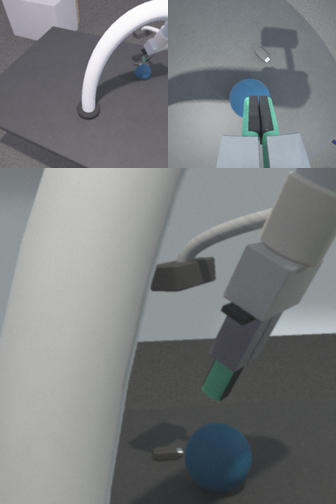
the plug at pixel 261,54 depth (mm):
189
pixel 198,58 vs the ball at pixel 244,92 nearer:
ball at pixel 244,92
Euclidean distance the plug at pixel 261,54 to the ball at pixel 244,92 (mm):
90
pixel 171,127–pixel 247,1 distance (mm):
368
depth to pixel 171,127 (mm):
190
